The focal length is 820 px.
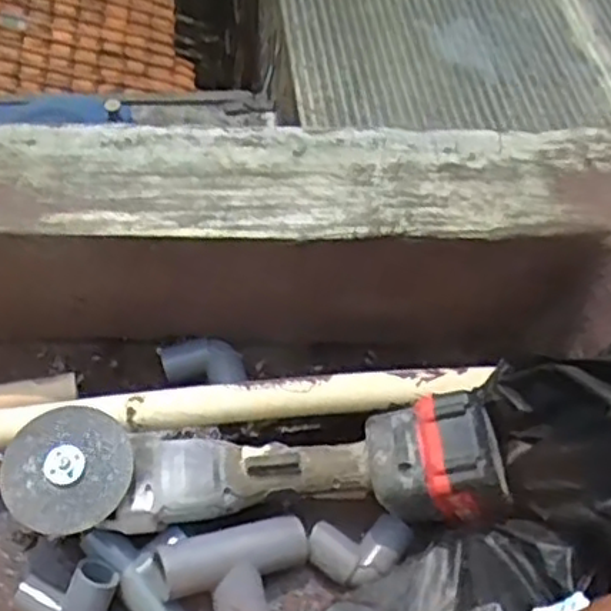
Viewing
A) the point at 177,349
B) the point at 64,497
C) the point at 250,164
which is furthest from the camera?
the point at 177,349

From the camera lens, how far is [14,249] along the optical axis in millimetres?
608

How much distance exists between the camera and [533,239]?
0.639 metres

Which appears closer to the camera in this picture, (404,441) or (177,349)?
(404,441)

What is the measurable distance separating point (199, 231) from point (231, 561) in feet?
0.820

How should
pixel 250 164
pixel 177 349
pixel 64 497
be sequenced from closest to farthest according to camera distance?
pixel 64 497
pixel 250 164
pixel 177 349

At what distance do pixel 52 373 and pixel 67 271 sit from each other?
128mm

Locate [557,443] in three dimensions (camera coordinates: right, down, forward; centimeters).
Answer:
(19.1, 10.5, 63.6)

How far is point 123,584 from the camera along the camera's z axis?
62.4cm

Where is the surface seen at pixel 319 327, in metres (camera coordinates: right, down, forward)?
(0.012, 0.020, 0.739)

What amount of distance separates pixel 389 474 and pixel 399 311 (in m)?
0.163

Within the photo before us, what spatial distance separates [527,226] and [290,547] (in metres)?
0.309

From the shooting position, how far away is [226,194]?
24.72 inches

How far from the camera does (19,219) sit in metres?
0.597

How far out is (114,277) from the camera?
2.161 feet

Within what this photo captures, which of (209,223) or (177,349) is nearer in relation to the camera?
(209,223)

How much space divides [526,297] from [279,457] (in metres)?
0.252

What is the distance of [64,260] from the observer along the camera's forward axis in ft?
2.068

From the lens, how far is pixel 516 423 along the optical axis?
0.662 meters

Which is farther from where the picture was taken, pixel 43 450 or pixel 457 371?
pixel 457 371

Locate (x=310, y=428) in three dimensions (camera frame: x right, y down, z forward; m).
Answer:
(0.004, 0.109, 0.723)

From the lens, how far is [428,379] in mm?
687

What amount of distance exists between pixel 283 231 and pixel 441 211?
0.405 feet
